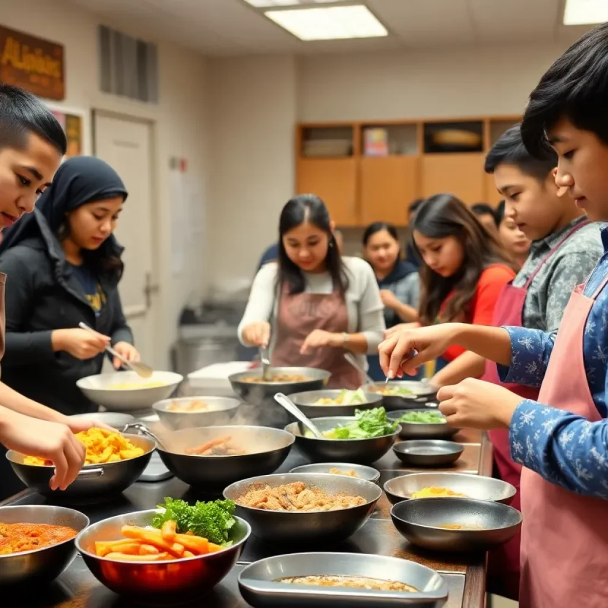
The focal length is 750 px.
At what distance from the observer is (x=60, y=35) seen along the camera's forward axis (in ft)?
16.3

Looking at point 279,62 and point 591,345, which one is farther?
point 279,62

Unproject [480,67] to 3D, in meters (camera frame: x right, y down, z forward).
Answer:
(1.62, -2.17, 6.89)

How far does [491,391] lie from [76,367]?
71.4 inches

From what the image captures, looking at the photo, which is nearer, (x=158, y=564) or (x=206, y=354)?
(x=158, y=564)

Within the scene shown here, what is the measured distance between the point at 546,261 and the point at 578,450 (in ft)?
3.23

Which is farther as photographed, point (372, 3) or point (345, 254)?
point (345, 254)

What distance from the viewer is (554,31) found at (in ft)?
20.9

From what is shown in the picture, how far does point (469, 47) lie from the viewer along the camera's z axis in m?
6.87

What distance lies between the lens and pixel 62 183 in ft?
9.14

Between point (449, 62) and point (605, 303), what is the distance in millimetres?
6142

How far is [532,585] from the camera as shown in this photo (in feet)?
4.91

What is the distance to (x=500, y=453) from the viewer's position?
7.80ft

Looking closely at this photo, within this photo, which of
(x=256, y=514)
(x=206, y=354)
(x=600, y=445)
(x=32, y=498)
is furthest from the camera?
(x=206, y=354)

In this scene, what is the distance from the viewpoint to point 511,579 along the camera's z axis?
2.13m

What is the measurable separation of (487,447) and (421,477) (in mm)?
589

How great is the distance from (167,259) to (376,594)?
219 inches

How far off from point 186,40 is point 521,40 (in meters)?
2.95

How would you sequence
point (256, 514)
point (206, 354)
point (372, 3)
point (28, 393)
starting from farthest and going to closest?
point (206, 354)
point (372, 3)
point (28, 393)
point (256, 514)

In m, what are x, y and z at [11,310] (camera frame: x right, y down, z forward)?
(-1.01, 0.02, 2.60)

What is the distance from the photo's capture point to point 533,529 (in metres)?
1.47

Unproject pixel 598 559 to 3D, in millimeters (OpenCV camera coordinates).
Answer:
(521, 452, 1329)

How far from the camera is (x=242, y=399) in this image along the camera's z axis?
2.57 metres
